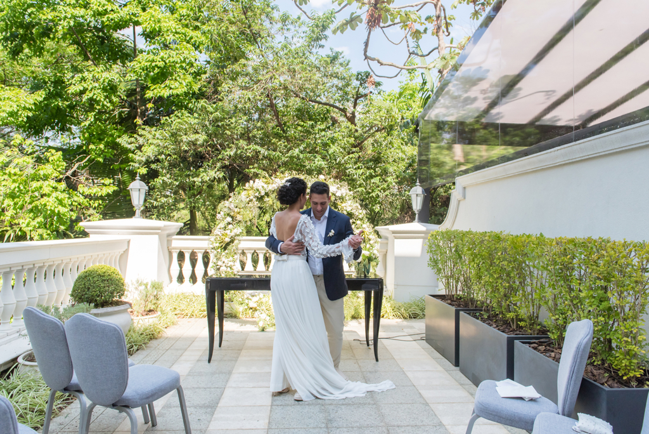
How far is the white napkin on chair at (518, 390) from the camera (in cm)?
248.4
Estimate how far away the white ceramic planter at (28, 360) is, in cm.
350.2
